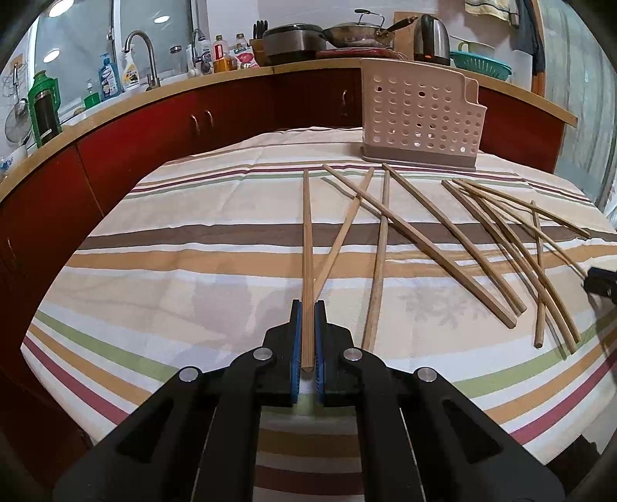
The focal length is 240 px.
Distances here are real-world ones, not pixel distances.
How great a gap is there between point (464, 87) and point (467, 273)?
251mm

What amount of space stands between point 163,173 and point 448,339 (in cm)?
47.6

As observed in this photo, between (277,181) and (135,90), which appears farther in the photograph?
(135,90)

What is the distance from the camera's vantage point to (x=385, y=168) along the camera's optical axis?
0.936 ft

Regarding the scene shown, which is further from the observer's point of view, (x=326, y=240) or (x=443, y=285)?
(x=326, y=240)

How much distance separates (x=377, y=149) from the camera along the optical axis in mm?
298

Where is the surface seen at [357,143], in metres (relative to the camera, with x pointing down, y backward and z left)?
(-0.180, -0.372, -0.083)

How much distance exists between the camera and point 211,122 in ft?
2.16

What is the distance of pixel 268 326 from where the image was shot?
135 millimetres

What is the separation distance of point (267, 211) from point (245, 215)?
22 mm

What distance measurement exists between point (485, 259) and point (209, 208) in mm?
273

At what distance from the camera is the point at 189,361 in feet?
0.38

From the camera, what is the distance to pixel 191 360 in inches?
4.61

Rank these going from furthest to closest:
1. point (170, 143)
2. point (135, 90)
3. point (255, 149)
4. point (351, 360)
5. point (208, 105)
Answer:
point (135, 90), point (208, 105), point (170, 143), point (255, 149), point (351, 360)

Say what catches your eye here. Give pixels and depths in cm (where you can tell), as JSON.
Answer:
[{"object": "kettle", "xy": [432, 39]}, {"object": "beige perforated utensil holder", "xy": [418, 116], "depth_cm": 25.1}, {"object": "wooden counter", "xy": [216, 77], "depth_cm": 59.2}, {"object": "striped tablecloth", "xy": [185, 251], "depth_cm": 19.1}]

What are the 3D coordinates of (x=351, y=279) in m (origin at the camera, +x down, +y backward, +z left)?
(0.020, -0.157, -0.028)

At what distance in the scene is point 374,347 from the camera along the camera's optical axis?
11.9 cm

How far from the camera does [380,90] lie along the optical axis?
0.24m
